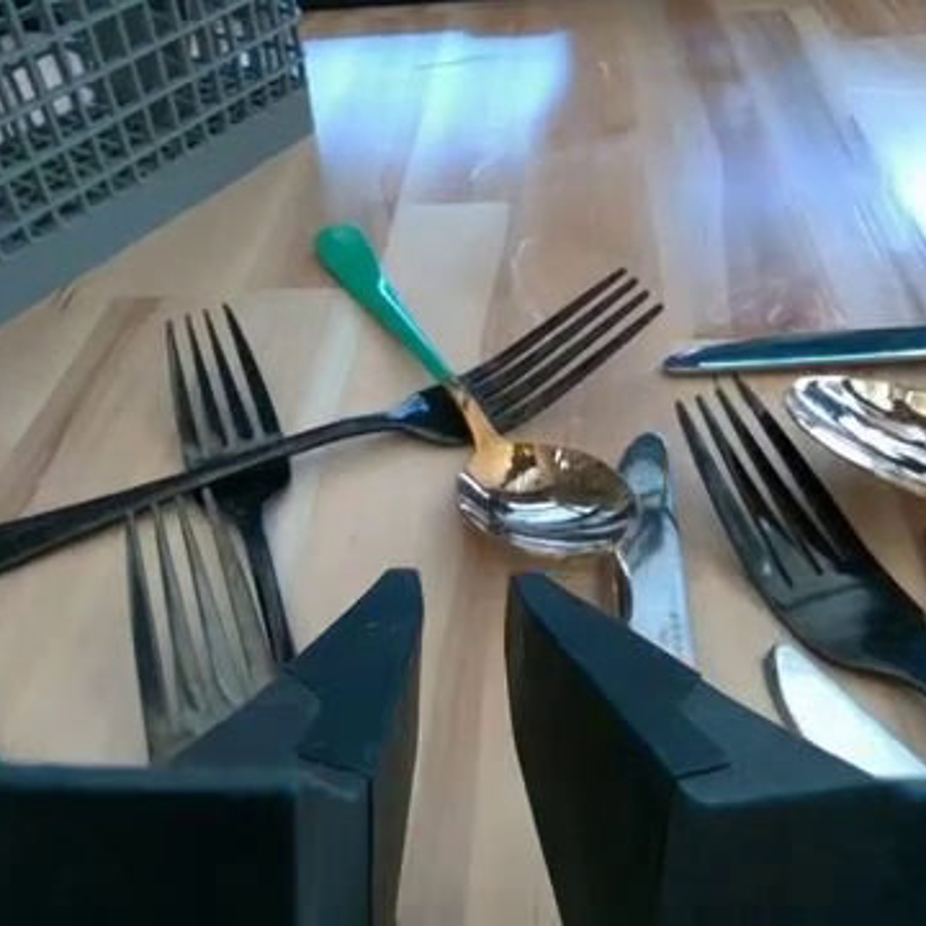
1. If the gripper moves 20 cm straight forward, do its fingertips overshoot the position level with the gold spoon near (549, 490)?
yes
2. In this image, should the gripper shift left or right to widen the gap between itself and the gold spoon near (549, 490)?
left
3. Taking the dark fork near (248, 469) as the reference point, is the gold spoon near (549, 490) to the right or to the left in the picture?
right
